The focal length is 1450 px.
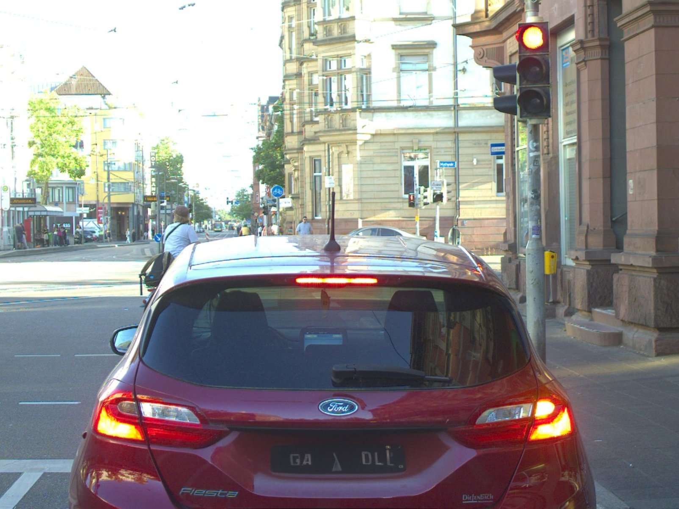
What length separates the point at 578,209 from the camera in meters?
19.8

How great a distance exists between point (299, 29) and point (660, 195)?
2539 inches

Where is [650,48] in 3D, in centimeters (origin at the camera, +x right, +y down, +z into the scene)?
(324, -213, 1518)

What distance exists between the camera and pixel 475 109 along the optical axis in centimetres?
6238

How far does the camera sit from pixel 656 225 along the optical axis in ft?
49.5

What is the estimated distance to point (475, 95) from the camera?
205 feet

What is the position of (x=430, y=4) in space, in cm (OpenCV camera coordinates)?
(394, -1072, 6267)

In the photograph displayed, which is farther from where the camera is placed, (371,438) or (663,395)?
(663,395)

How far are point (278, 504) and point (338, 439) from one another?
0.26 m

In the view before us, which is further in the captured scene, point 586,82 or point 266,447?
point 586,82

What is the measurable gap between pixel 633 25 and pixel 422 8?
47901 mm

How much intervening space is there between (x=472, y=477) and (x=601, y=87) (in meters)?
13.7

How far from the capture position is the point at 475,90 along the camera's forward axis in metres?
62.3

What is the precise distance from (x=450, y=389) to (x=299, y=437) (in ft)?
1.52

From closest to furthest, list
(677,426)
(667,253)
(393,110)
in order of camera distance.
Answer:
(677,426), (667,253), (393,110)

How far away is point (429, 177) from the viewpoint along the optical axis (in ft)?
206

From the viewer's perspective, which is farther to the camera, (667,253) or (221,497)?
(667,253)

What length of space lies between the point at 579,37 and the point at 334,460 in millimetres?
15825

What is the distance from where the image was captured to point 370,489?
4263 millimetres

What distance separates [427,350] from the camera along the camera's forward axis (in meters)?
4.26

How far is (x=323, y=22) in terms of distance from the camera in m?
69.7

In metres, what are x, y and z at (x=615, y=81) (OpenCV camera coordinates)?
(3.28, -2.04, 17.32)

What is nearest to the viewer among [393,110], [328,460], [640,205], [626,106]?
[328,460]
